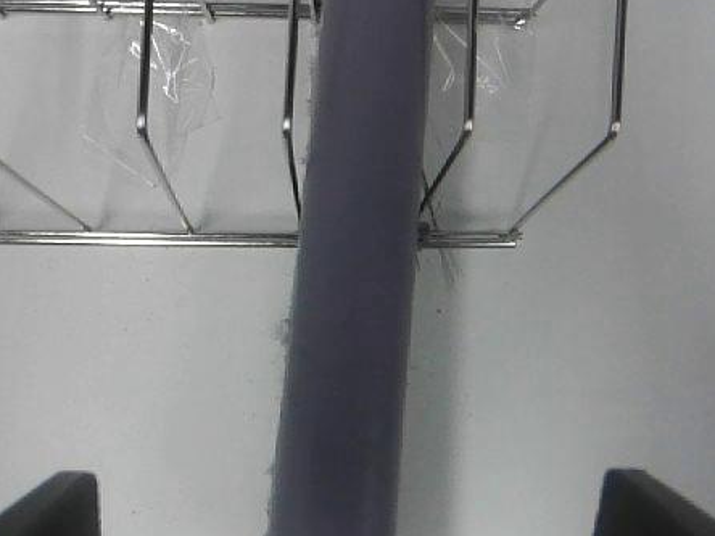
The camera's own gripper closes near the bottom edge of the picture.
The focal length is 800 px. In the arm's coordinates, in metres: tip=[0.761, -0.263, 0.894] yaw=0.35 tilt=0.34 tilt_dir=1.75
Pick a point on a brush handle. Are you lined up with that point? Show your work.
Brush handle: at (347, 362)
Going straight down, the gripper lands at: (326, 454)
Offset right in the picture ≈ 0.005 m
Offset up in the picture ≈ 0.019 m
Picture right, in the arm's axes = (cos(yaw), sin(yaw)) = (cos(0.35), sin(0.35)) = (0.939, 0.343)
Picture up, in the arm's axes = (-sin(yaw), cos(yaw)) = (-0.343, 0.939)
Move = offset right * picture right + offset up * picture up = 0.005 * (0.939, 0.343) + 0.019 * (-0.343, 0.939) = (-0.002, 0.020) m
Goal = tip + move = (0.761, -0.263) + (-0.002, 0.020) = (0.759, -0.243) m
Distance to move = sqrt((-0.002)^2 + 0.020^2) = 0.02010 m
Lined up (within 0.02 m)? 0.02010 >= 0.02, so no
